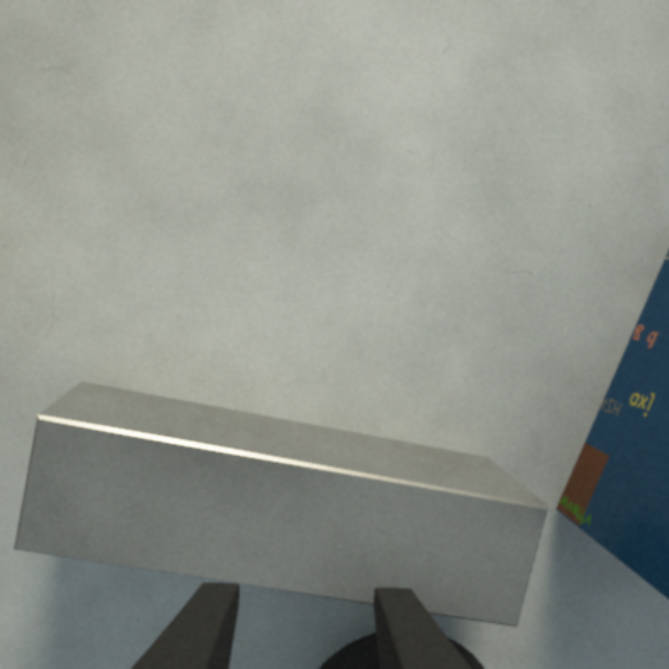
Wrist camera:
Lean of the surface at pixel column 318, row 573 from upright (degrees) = 90
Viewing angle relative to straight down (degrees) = 11
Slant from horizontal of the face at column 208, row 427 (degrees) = 90
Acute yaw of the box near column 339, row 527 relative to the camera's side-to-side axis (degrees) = 12
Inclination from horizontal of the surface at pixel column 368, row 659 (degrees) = 90
